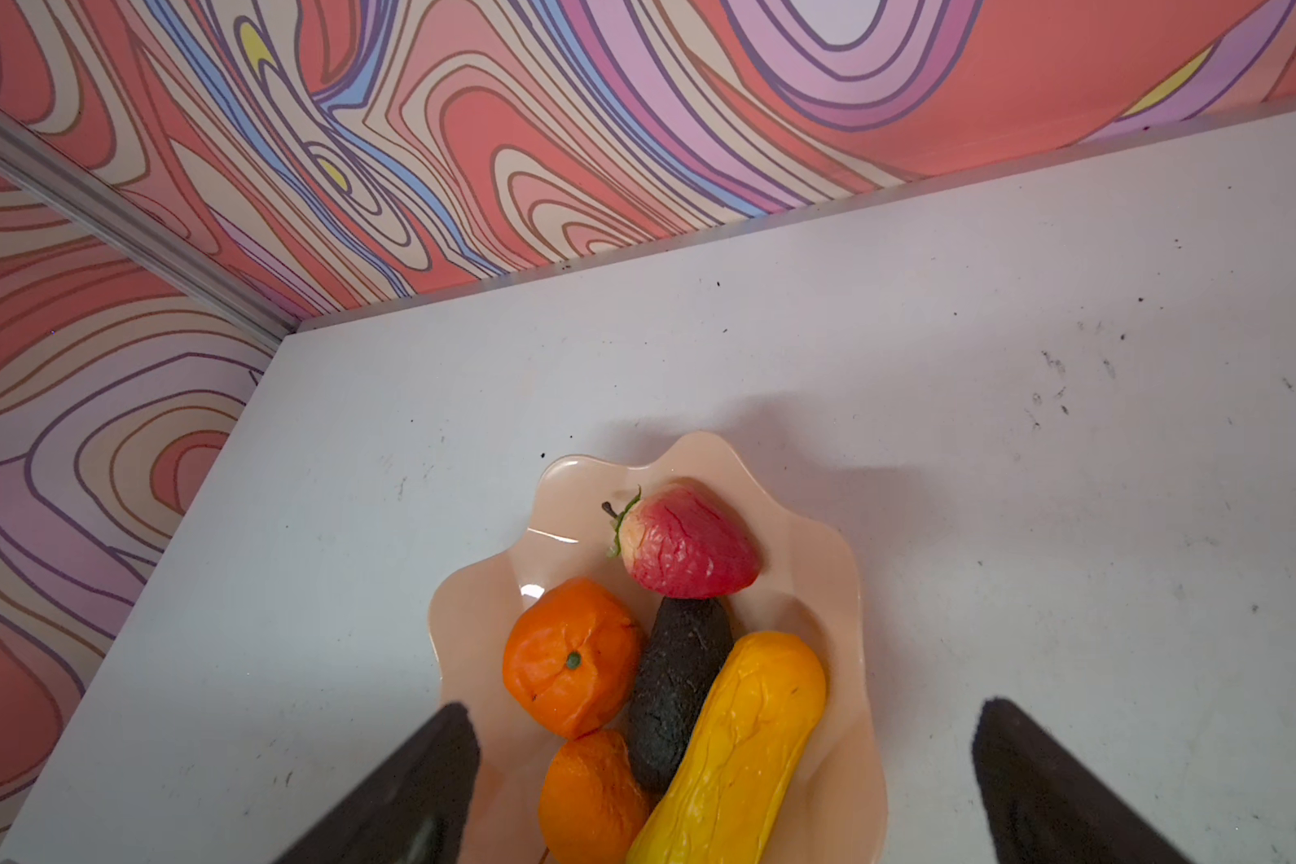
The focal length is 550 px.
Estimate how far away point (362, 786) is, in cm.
7.3
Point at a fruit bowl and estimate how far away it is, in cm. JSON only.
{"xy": [806, 595], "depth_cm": 27.0}
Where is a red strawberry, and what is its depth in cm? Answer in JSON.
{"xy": [686, 548], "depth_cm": 26.9}
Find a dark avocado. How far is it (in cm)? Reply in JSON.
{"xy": [691, 633], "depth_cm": 27.4}
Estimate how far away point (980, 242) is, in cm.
37.9
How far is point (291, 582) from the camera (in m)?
0.47
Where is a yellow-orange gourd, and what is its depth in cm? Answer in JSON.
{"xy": [691, 863], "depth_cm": 21.6}
